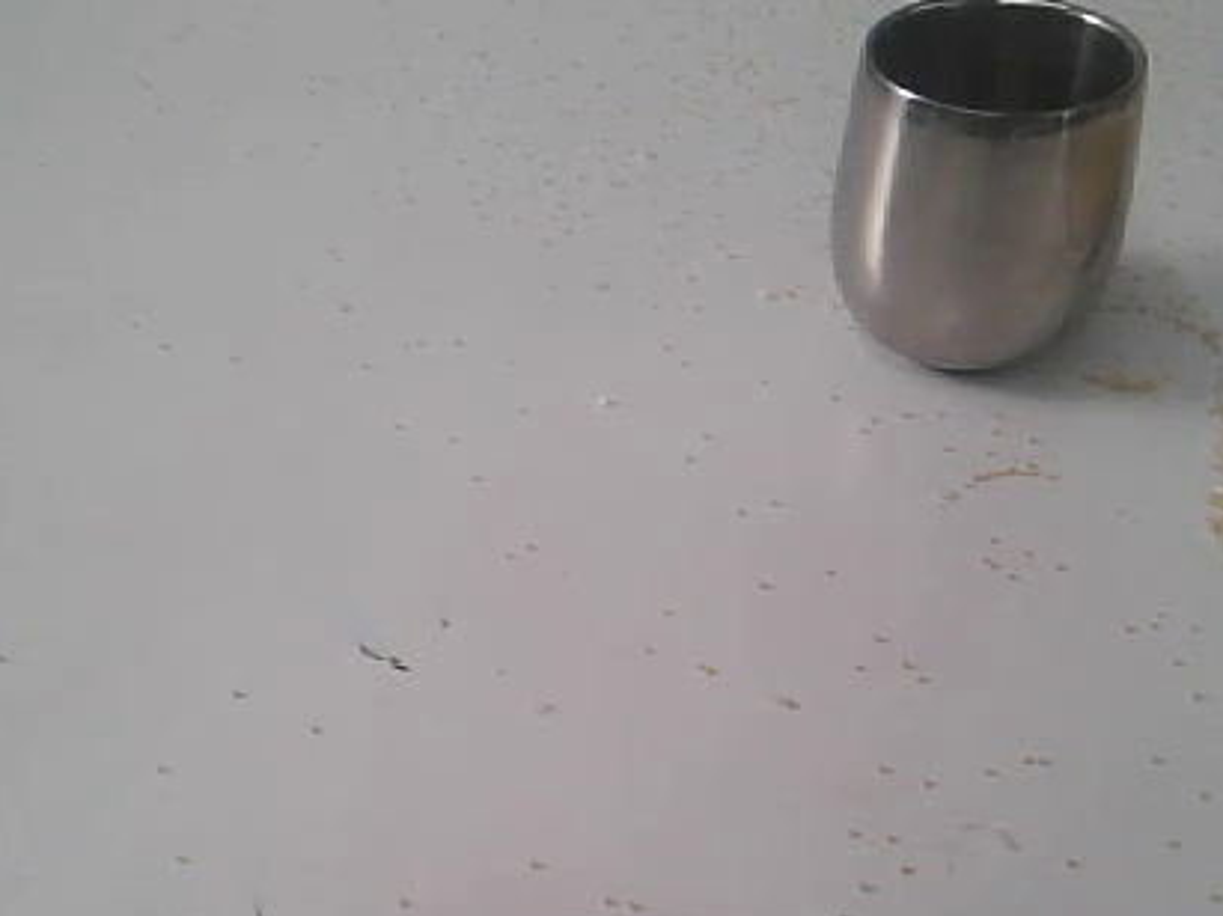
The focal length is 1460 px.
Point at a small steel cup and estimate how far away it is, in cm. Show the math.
Location: (983, 179)
Edge pixels: (841, 162), (1130, 203)
Apparent size = √((1130 - 841)² + (203 - 162)²) = 292 px
Actual size ≈ 7.0 cm
Distance from the camera = focal length × actual size / apparent size = 1460 × 7.0 / 292 = 35.0 cm
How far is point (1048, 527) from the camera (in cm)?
35.0
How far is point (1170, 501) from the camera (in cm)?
35.6
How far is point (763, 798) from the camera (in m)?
0.295
